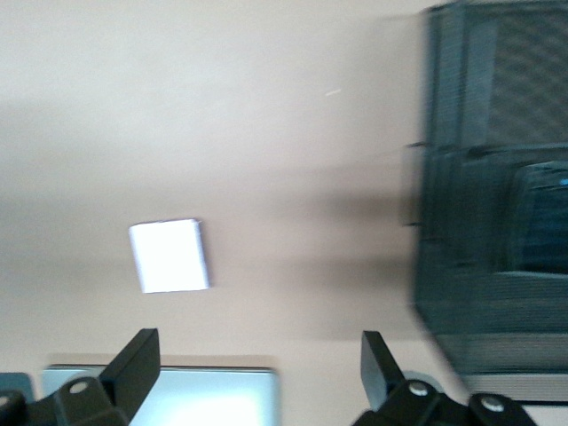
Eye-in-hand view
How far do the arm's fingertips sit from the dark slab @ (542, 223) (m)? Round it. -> Roughly 0.23m
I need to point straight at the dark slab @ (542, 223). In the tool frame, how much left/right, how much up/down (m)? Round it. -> Right: 0.20m, up: 0.04m
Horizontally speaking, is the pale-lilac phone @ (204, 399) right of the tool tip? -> No
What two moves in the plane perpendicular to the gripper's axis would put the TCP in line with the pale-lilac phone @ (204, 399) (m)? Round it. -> Left: 0.09m, down: 0.21m
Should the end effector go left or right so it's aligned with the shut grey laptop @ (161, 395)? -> Left
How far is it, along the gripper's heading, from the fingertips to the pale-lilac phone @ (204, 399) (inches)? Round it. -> Roughly 10in
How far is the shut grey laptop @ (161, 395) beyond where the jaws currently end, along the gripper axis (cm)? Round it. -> Roughly 26cm
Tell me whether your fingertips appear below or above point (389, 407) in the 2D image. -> Above
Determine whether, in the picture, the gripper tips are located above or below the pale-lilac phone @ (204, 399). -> Above
